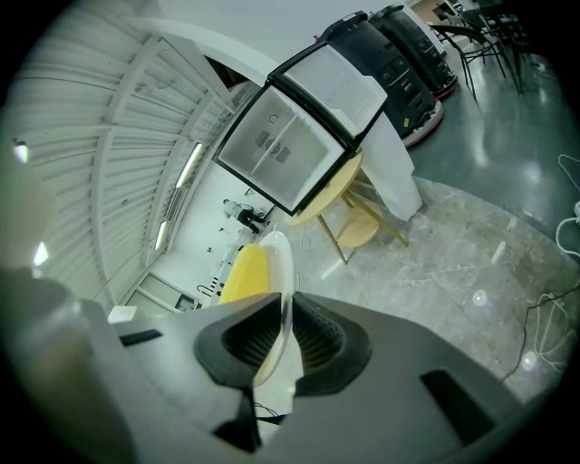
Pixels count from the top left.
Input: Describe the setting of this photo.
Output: It is a large indoor space with a white ribbed ceiling and a shiny grey floor.
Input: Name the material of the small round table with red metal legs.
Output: Its legs are not red metal; they look like light wood.
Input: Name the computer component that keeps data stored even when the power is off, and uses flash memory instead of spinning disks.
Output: a solid-state drive (SSD)
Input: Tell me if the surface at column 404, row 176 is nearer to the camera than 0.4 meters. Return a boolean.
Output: false
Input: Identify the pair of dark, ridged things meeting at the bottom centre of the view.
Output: the gripper's fingers
